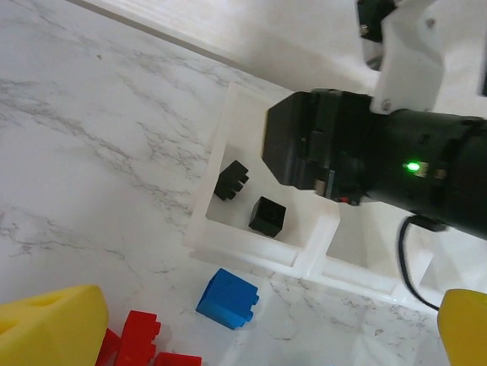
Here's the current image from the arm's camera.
Q1. Given the location of the containers at <252, 250>, what camera-frame translation (left/right, up/down, forward/back) would bring the blue lego at <228, 297> to it?
A1. Right 19 mm, up 35 mm and forward 29 mm.

Q2. Fingers open to 20 mm. Is the blue lego at <228, 297> narrow enough for them? Reply YES or NO.
A2. NO.

